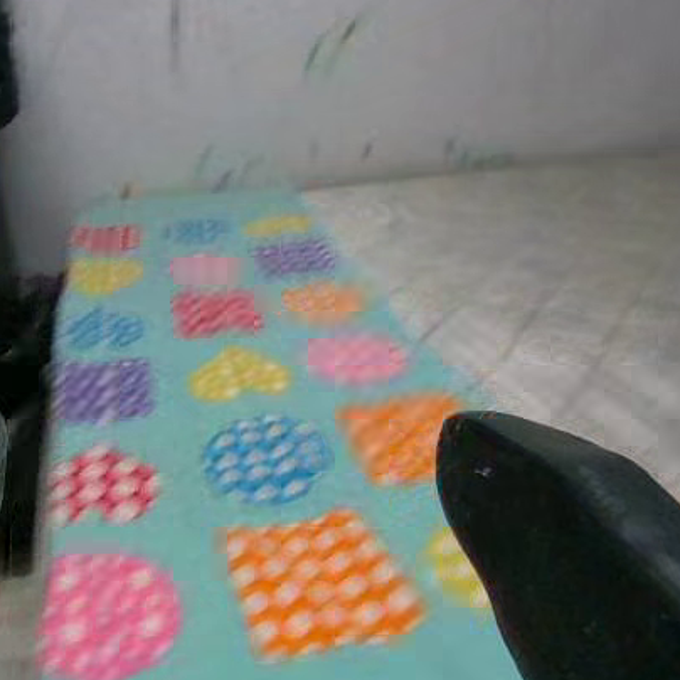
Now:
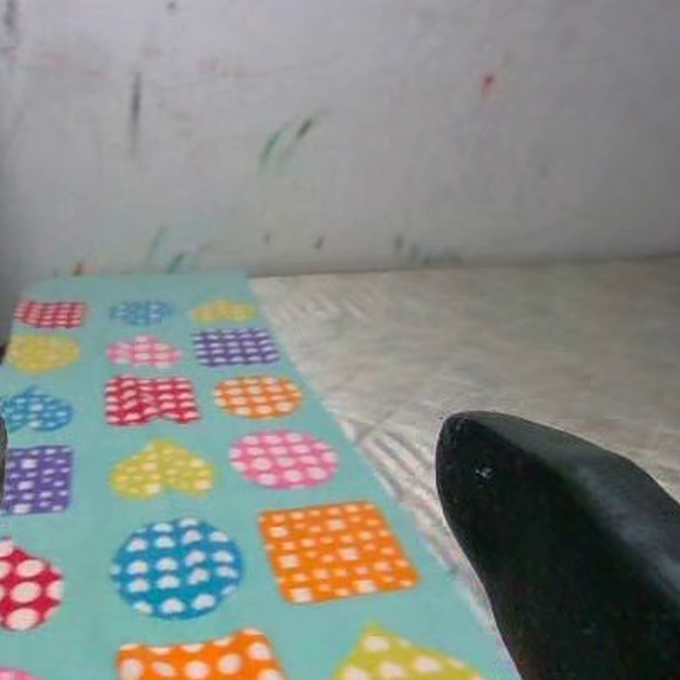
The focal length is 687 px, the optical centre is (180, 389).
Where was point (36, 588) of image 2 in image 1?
[133, 483]
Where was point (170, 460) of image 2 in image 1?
[245, 365]
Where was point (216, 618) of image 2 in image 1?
[308, 501]
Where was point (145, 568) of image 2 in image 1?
[235, 461]
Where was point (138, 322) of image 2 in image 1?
[195, 240]
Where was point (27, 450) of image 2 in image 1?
[105, 363]
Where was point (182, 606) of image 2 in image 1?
[275, 492]
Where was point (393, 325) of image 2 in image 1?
[449, 228]
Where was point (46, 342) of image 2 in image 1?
[106, 265]
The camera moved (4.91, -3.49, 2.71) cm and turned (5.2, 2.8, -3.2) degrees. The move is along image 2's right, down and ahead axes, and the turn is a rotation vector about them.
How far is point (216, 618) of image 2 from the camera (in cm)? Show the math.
Match in image 1: (308, 501)
Lens distortion: small
Corrected for the turn = (308, 501) rotated by (-5.2, -2.8, 3.2) degrees = (267, 571)
Shift in x = 267 - 216 = 51 px
Pixels from centre = 267 - 180 = 87 px
Depth = (focal length × move right - pixels from centre × move ahead) / shift = (687 × 4.91 - 87 × 2.71) / 51 = (3373.17 - 235.77) / 51 = 3137.4 / 51 = 61.5 cm
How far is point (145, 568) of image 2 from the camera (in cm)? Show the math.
Match in image 1: (235, 461)
Lens distortion: small
Corrected for the turn = (235, 461) rotated by (-5.2, -2.8, 3.2) degrees = (196, 527)
Shift in x = 196 - 145 = 51 px
Pixels from centre = 196 - 180 = 16 px
Depth = (focal length × move right - pixels from centre × move ahead) / shift = (687 × 4.91 - 16 × 2.71) / 51 = (3373.17 - 43.36) / 51 = 3329.81 / 51 = 65.3 cm
